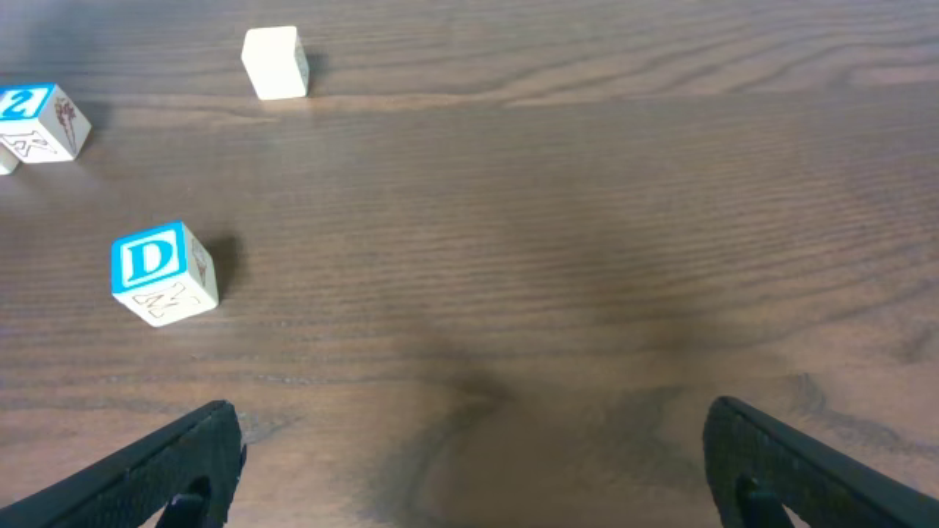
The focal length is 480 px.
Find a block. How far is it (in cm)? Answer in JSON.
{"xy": [165, 286], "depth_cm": 19.4}
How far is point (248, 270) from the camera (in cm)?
22.8
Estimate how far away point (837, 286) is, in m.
0.222
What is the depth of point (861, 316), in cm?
21.3
